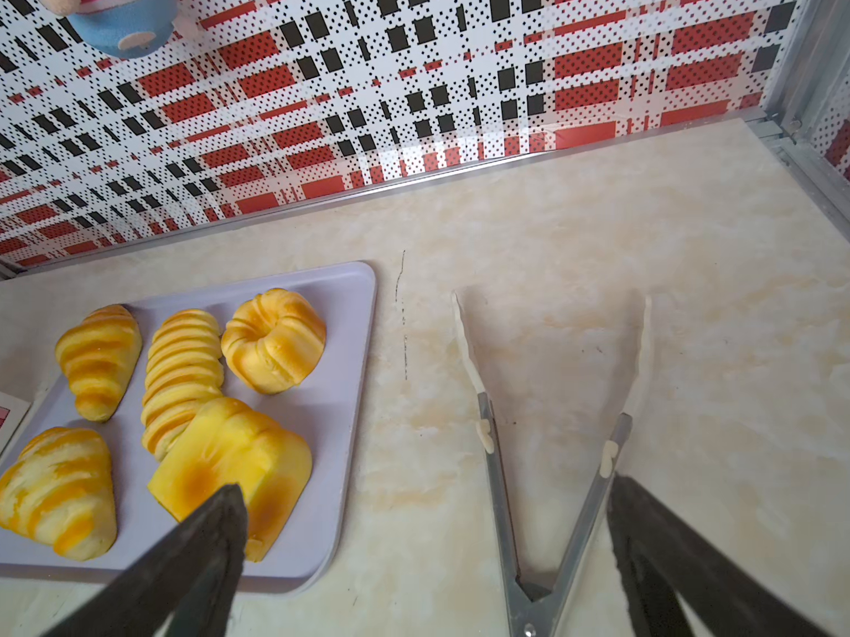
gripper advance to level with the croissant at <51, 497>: 14 cm
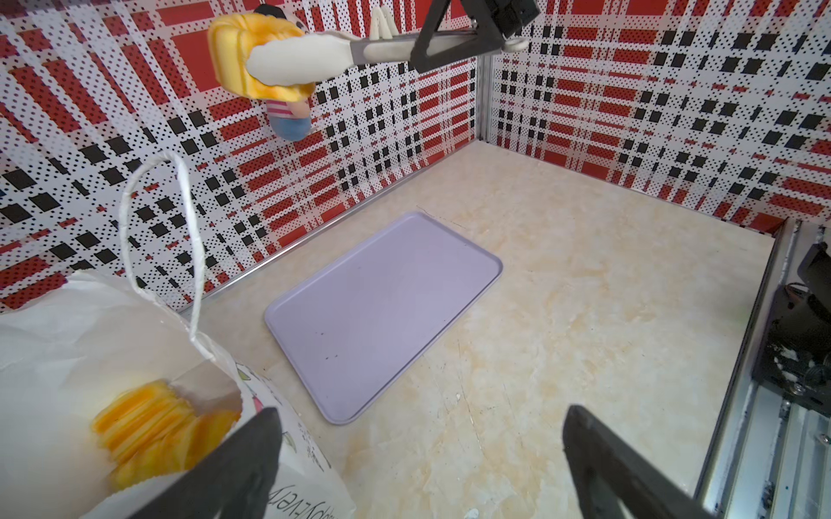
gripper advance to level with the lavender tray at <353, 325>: 33 cm
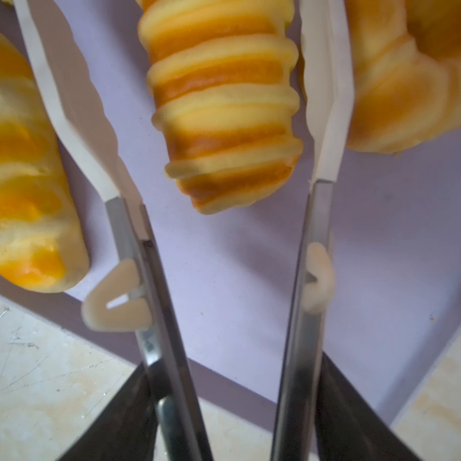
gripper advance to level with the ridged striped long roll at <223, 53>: 5 cm
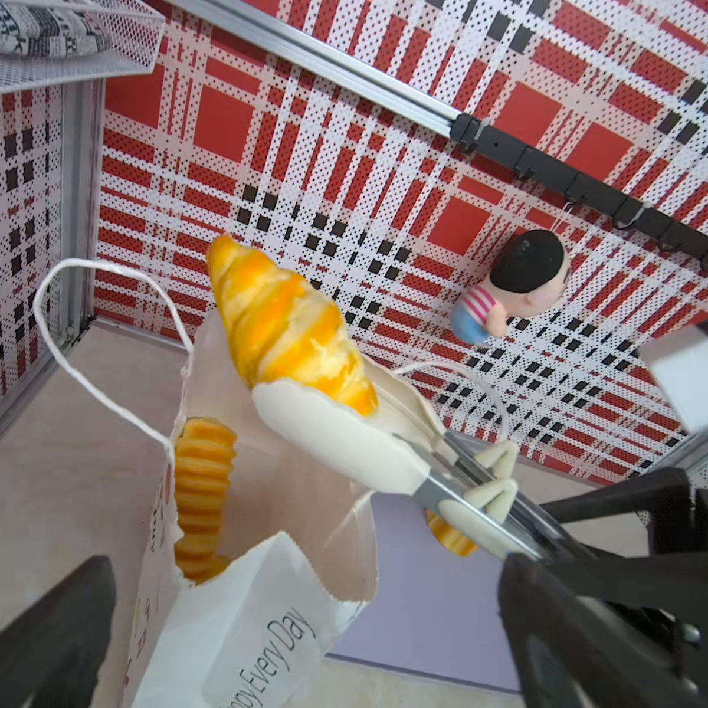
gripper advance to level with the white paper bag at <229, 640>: 6 cm
